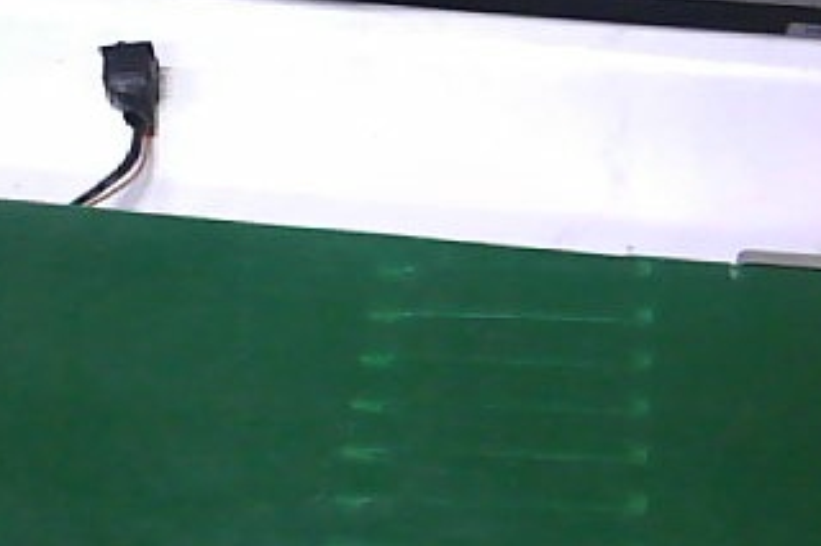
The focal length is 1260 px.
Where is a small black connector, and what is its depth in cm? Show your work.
Position in the image: (126, 62)
Edges: (129, 41), (136, 128)
Apparent size = sqrt((136 - 129)^2 + (128 - 41)^2) = 87 px
Actual size ≈ 3.6 cm
Distance from the camera = focal length * actual size / apparent size = 1260 * 3.6 / 87 = 52.1 cm
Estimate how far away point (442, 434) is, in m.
0.34
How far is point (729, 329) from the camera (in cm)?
35.0
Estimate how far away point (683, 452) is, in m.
0.33
